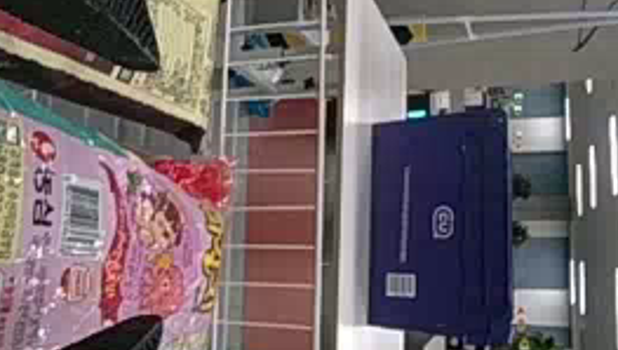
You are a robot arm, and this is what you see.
Determine whether the point at (395, 231) is located at a distance greater than 200 centimetres from the camera.
(a) No (b) Yes
a
is the point at (27, 229) nearer to camera compared to the point at (132, 205)
(a) Yes (b) No
a
Work out how far the point at (386, 128) is from the camera's viewpoint.
(a) 581.6 centimetres (b) 126.2 centimetres (c) 271.0 centimetres (d) 1248.5 centimetres
b
In this picture, how far from the camera is the point at (489, 245)?
(a) 109.1 centimetres (b) 222.5 centimetres
a
How far is the point at (395, 231) from the point at (27, 229)?
(a) 58.0 centimetres (b) 198.8 centimetres (c) 107.4 centimetres
c
Is the point at (172, 266) farther from the camera than the point at (31, 144), or is it the other way around?
(a) the point at (172, 266) (b) the point at (31, 144)
a
